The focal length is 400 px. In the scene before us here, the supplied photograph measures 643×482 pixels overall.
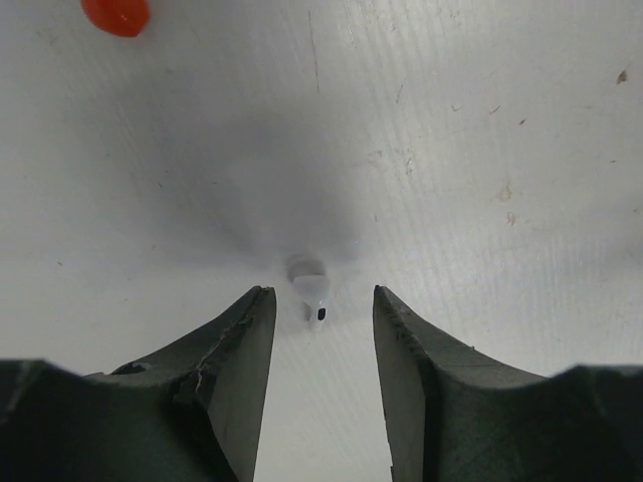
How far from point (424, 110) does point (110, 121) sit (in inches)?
4.16

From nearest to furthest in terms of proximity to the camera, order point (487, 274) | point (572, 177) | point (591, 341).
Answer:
point (572, 177), point (487, 274), point (591, 341)

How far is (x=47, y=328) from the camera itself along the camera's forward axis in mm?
172

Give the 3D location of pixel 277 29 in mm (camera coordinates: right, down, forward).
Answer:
(-13, -65, 119)

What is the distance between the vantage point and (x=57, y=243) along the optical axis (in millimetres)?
151

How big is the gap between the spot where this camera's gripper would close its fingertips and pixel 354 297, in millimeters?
32

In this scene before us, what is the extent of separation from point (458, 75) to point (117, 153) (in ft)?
0.389

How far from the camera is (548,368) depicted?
0.710ft

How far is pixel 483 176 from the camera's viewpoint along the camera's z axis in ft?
0.494

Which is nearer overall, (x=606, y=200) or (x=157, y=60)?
(x=157, y=60)

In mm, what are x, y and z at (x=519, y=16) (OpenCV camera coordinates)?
(62, -72, 122)

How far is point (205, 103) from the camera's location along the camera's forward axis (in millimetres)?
128

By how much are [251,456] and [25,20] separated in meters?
0.140

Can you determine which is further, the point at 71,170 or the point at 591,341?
the point at 591,341

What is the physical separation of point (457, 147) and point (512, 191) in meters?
0.032

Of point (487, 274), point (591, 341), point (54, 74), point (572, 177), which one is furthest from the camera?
point (591, 341)

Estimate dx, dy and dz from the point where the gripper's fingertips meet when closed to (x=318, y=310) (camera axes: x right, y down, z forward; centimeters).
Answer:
(-0.1, 1.2, 3.0)

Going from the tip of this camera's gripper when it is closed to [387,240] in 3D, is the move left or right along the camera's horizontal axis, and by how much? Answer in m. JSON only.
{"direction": "right", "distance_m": 0.027}

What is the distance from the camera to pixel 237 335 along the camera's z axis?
0.305 feet

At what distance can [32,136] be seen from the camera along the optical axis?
5.08 inches

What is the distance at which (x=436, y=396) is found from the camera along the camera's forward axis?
6.1cm

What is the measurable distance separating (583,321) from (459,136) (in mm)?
129

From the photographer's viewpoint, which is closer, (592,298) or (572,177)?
(572,177)

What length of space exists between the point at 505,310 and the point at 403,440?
0.125 meters

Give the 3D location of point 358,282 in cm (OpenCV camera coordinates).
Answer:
(1.6, 1.7, 17.3)

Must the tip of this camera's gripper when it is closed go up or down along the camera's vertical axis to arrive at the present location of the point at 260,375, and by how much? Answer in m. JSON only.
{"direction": "down", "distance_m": 0.022}

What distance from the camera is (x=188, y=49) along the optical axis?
12.0 centimetres
